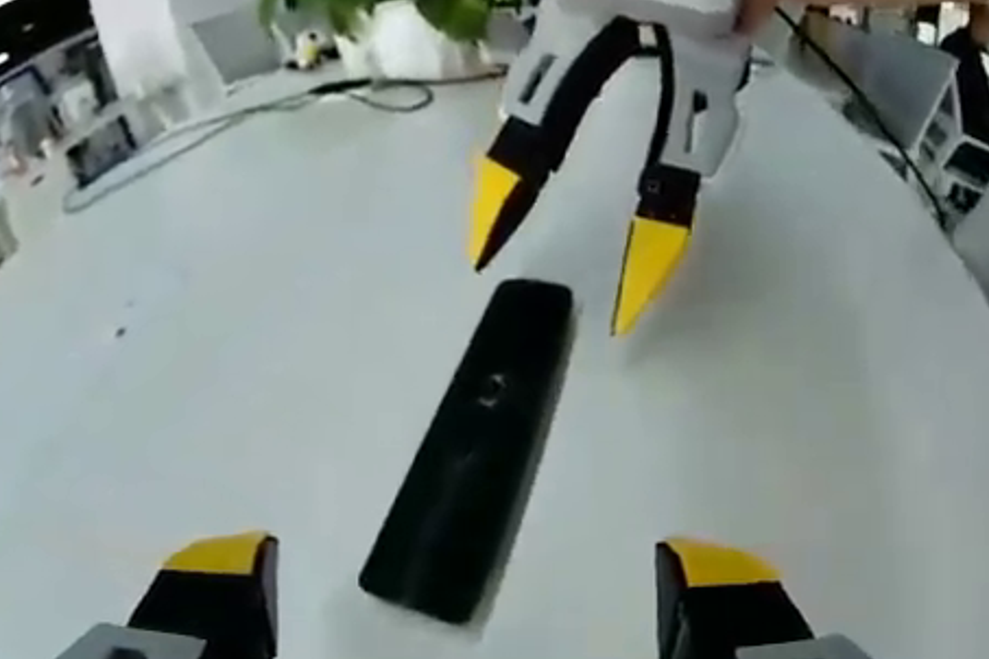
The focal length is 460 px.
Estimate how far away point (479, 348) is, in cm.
18.7
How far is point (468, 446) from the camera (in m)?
0.155
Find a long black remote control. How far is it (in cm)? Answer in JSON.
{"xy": [450, 524], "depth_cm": 13.4}
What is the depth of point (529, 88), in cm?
17.3
